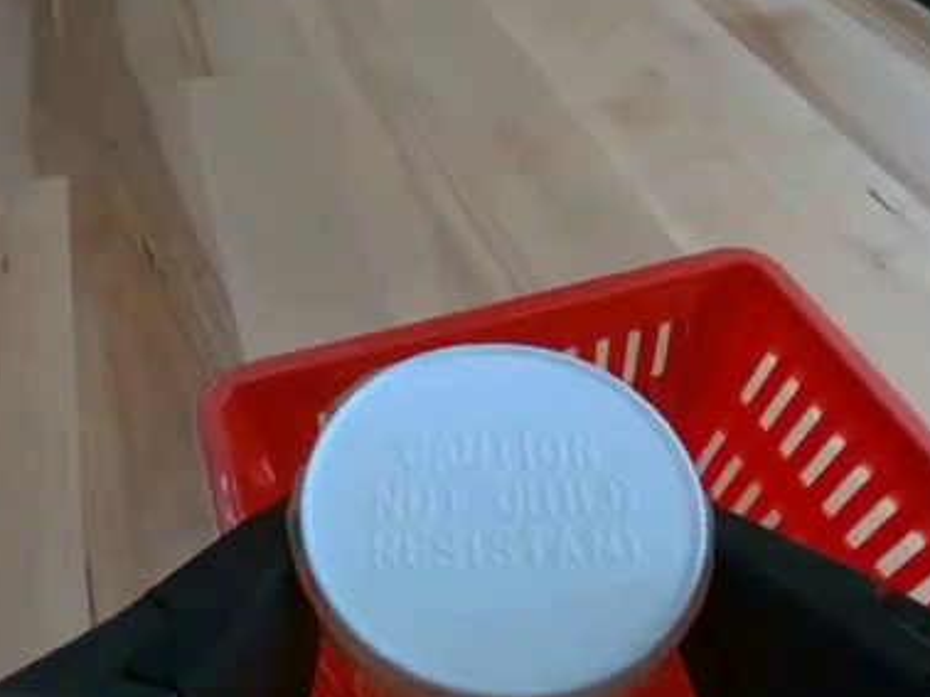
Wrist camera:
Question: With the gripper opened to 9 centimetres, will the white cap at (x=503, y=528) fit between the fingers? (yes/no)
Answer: Yes.

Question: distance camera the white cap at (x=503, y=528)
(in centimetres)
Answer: Around 8.8 centimetres.

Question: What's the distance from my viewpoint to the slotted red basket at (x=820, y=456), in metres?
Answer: It's 0.145 metres away.

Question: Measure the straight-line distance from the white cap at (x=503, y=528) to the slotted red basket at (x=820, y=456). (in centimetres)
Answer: Just about 8.5 centimetres.

